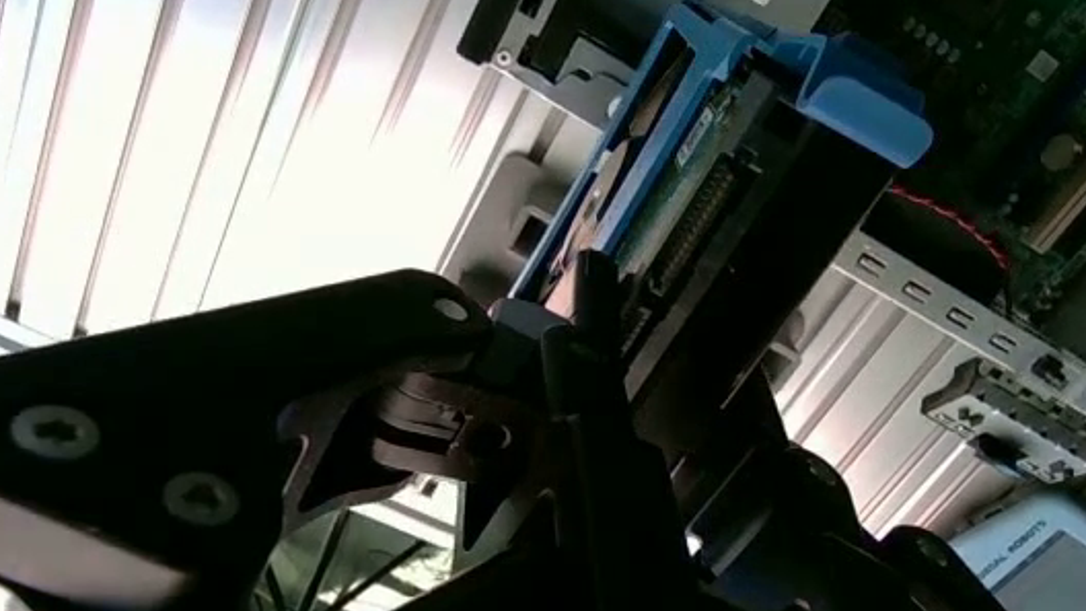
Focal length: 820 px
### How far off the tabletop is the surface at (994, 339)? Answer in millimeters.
168

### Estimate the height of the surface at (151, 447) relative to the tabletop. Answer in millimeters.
392

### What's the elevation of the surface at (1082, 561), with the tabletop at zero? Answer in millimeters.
27

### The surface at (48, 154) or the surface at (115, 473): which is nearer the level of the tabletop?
surface at (48, 154)

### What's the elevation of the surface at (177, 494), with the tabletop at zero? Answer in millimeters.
396

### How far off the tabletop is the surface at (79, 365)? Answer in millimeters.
385

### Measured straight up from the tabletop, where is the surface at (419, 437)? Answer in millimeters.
357

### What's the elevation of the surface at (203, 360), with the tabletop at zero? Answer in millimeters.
378

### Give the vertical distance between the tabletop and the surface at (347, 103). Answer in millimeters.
0

